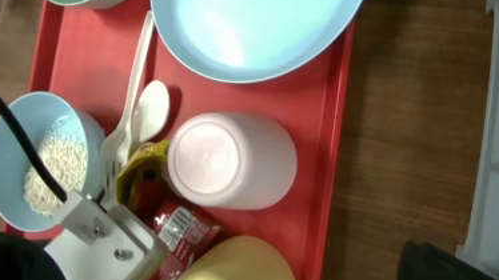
In the photo, does the pink cup at (231, 159) appear to the left of the hand? Write 1 for yes and 0 for no.
=> 0
What is the remaining forward travel for the fingers to reach the pink cup at (231, 159)?
=> about 145 mm
